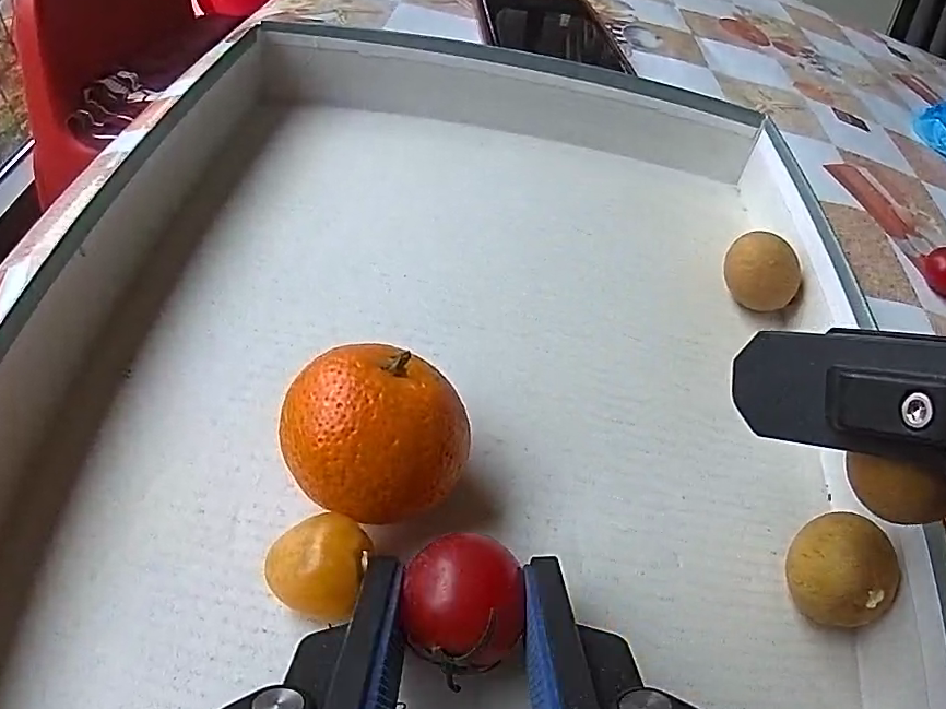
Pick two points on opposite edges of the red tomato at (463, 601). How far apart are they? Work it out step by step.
Physical span ≈ 2.3 cm
Endpoints: (463, 532), (463, 668)
Span in the image = 668 - 532 = 136 px
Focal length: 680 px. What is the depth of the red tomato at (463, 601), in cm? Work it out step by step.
Depth = focal length * physical span / span in the image = 680 * 2.3 / 136 = 11.5 cm
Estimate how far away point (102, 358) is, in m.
0.159
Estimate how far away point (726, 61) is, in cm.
36.9
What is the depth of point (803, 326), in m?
0.194
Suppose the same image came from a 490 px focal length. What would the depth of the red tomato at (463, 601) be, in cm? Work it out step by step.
Depth = focal length * physical span / span in the image = 490 * 2.3 / 136 = 8.3 cm
